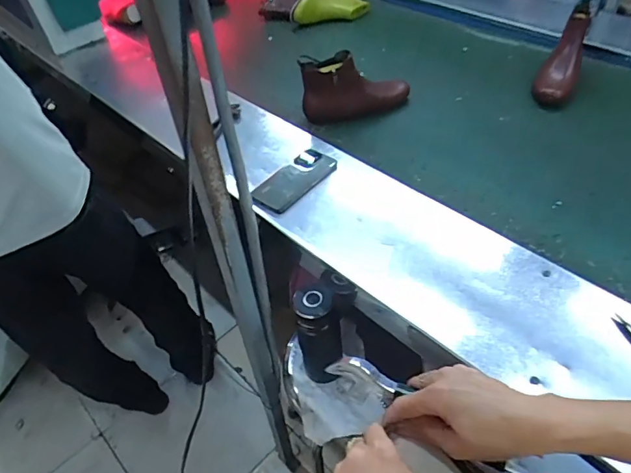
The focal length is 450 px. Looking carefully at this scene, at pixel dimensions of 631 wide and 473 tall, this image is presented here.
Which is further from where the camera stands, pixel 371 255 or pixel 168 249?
pixel 168 249

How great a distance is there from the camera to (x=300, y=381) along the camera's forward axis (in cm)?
87.9

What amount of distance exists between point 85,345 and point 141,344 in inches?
18.00

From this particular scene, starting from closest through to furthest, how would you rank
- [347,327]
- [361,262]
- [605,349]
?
[605,349], [361,262], [347,327]

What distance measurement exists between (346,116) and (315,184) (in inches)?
11.11

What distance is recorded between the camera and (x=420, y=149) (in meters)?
0.98

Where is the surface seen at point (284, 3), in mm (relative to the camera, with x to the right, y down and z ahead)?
(-98, -732, 1427)

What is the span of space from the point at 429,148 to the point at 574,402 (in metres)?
0.69

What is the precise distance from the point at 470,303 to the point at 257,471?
0.87 metres

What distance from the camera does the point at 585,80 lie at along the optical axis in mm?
987

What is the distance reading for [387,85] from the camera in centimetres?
100.2

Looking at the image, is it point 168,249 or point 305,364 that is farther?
point 168,249

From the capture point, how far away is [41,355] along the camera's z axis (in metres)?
1.03

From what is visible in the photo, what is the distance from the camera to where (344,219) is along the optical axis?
78.1cm

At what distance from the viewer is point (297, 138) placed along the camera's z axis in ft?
3.08

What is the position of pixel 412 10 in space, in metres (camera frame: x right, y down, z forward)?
(0.297, -0.687, 1.381)

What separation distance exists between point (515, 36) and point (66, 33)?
1.23 metres

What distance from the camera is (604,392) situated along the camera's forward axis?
0.55 metres

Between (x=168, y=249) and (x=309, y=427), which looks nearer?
(x=309, y=427)

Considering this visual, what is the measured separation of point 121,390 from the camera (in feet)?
3.91

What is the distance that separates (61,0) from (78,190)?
785 millimetres

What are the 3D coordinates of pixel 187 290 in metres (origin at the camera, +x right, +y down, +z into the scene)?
(-0.481, 0.201, 1.707)

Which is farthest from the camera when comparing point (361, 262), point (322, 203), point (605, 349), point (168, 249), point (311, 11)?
point (168, 249)
